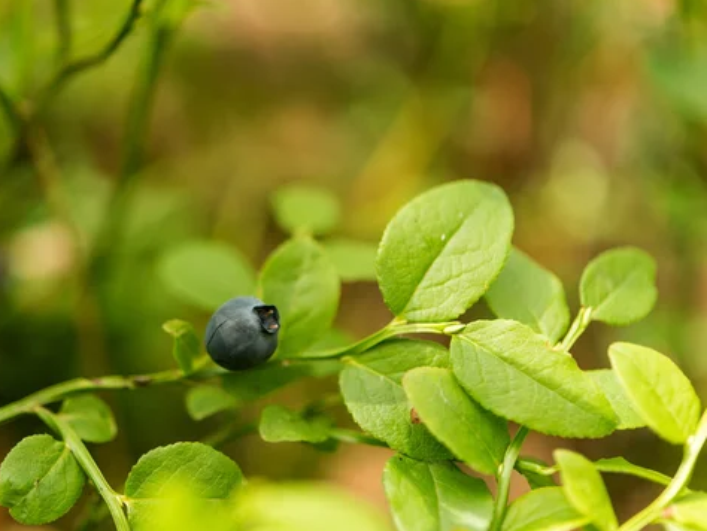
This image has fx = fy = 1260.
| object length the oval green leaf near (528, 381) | 1.7 centimeters. |
